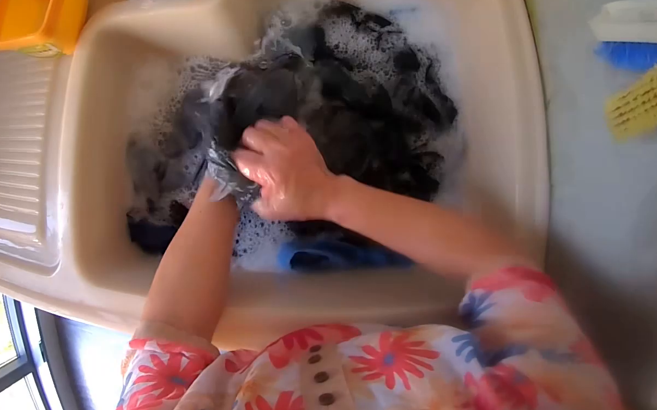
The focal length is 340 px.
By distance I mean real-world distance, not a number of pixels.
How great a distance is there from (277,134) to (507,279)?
265mm

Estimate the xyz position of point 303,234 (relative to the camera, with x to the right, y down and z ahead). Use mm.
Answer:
(-34, 42, 469)

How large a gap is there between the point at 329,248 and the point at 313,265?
0.105 ft

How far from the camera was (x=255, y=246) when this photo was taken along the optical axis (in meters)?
0.464

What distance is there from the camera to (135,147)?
0.433 meters

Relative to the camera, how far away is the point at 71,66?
12.43 inches

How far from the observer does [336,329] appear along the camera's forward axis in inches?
13.25

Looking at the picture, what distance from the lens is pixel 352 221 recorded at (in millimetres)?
344

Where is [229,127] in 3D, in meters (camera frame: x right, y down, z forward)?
(-0.100, -0.078, 0.326)

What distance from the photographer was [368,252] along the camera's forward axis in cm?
47.6

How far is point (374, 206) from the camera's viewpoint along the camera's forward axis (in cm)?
35.1

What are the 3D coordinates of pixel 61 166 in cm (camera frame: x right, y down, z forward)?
(-33.6, -3.5, 32.6)

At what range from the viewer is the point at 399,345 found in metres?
0.263

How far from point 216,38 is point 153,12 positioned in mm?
104

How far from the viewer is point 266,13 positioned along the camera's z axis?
446 millimetres
